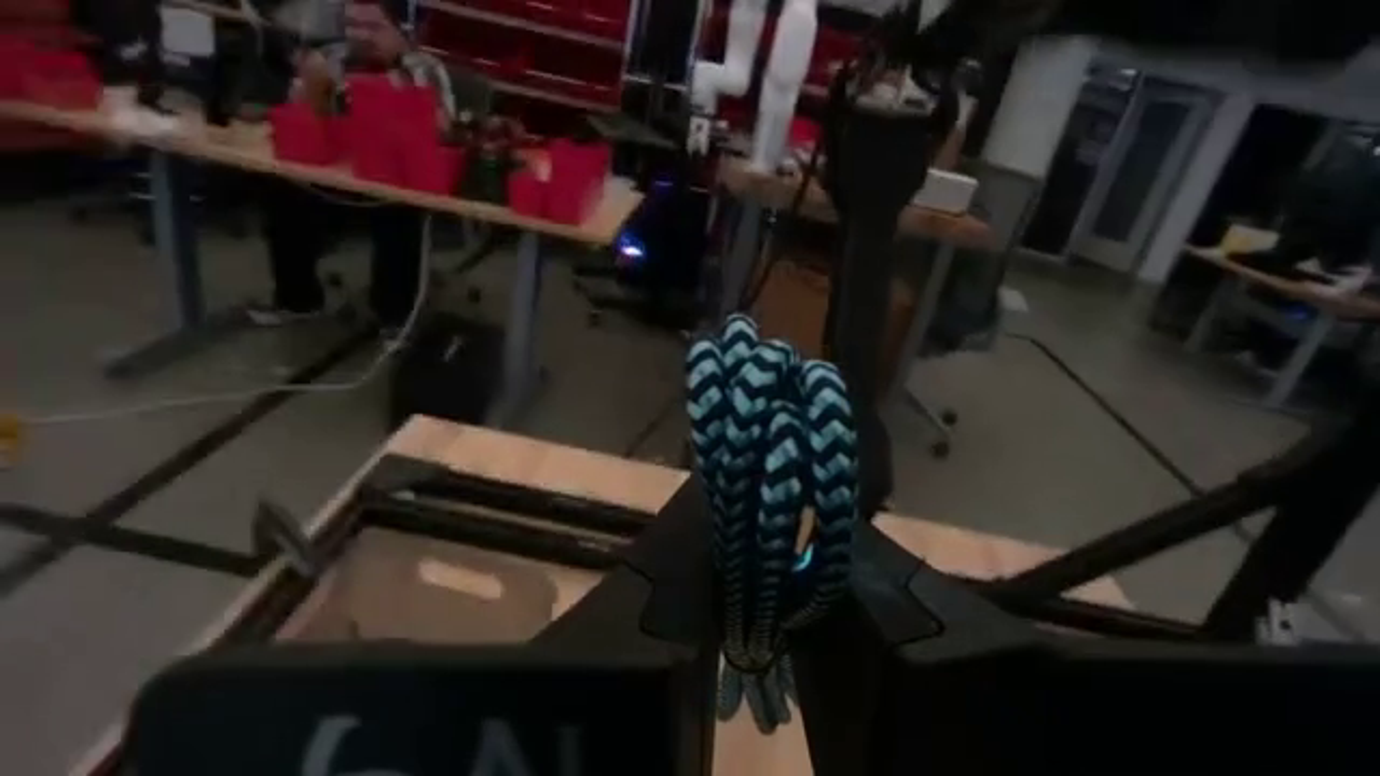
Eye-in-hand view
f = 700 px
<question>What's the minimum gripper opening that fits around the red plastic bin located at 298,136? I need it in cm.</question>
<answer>17.3</answer>
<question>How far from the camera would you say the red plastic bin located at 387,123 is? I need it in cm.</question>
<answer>193.5</answer>
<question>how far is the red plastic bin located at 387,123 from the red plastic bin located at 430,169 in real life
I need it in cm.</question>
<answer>16.9</answer>
